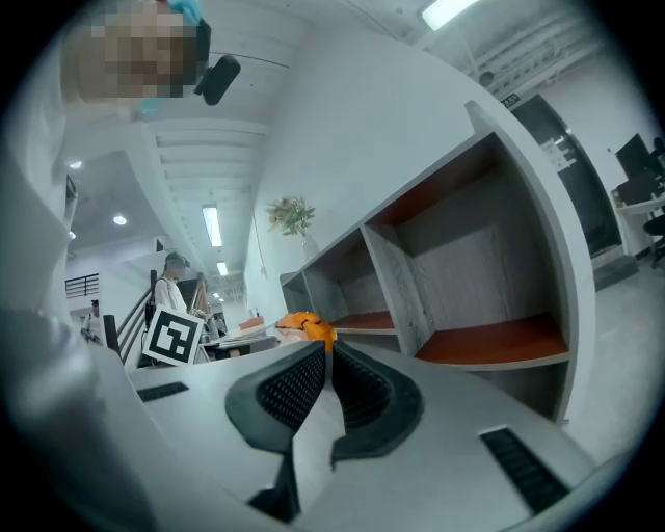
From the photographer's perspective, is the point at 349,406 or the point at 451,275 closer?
the point at 349,406

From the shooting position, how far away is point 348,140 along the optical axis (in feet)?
1.584

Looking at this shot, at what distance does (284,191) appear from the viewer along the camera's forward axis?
1.010 meters

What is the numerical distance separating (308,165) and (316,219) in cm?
30.0

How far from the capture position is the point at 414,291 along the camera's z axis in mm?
314

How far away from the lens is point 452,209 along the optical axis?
0.867 ft

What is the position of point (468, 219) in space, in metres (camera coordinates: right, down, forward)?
(0.264, -0.086, 0.244)

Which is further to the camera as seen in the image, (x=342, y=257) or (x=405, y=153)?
(x=342, y=257)

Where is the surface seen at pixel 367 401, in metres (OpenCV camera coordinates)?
(0.018, 0.072, 0.066)

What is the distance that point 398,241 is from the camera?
1.119 feet

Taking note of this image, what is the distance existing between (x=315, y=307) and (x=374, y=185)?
437 millimetres

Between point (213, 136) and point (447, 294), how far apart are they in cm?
237.5

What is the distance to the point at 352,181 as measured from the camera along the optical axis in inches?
19.78

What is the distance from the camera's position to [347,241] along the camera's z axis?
39.3 cm

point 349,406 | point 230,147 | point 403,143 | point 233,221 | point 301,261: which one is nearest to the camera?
point 349,406

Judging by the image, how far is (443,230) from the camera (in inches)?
11.32

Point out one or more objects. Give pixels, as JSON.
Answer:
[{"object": "pack", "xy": [303, 324]}]

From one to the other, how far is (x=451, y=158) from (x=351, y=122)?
476 mm
